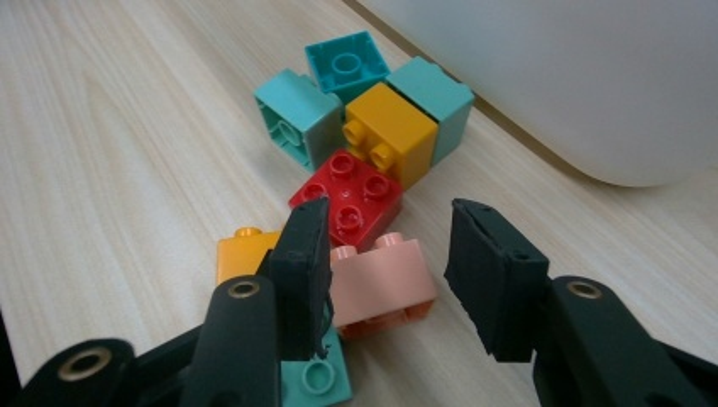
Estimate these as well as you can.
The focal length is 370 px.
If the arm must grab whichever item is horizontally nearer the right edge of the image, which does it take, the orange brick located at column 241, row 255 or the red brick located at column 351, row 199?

the red brick

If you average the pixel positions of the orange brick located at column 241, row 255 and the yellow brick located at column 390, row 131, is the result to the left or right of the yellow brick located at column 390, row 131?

left

